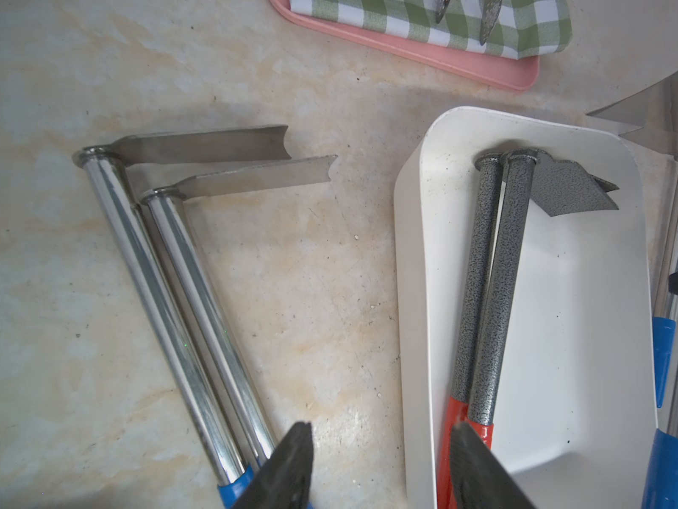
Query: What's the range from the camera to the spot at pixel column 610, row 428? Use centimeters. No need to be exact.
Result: 27 cm
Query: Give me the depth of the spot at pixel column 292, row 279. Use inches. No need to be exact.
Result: 10 in
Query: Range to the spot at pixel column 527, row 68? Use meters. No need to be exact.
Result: 0.32 m
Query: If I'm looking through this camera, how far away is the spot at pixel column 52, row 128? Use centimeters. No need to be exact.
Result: 23 cm
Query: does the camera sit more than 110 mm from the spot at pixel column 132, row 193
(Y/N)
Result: Y
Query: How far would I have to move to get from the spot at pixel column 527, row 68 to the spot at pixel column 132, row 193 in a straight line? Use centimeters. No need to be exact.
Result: 42 cm
